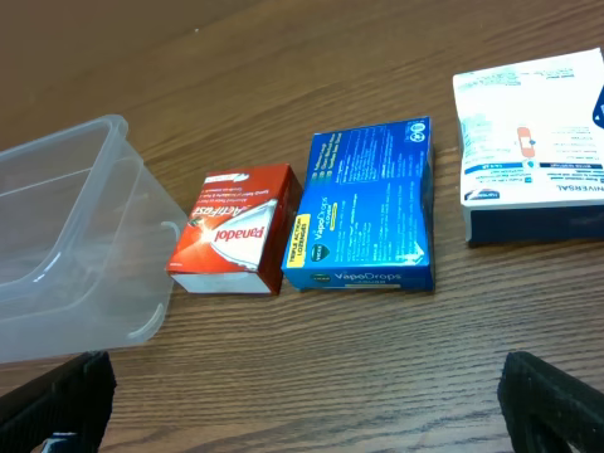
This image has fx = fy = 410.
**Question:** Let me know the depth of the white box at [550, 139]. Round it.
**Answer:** 20 cm

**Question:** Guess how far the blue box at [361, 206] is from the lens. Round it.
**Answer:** 23 cm

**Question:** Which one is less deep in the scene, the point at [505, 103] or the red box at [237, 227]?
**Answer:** the point at [505, 103]

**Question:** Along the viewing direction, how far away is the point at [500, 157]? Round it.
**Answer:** 21 cm

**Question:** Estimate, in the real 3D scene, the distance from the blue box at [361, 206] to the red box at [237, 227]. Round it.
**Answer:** 8 cm

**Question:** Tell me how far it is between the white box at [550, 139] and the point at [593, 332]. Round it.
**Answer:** 9 cm

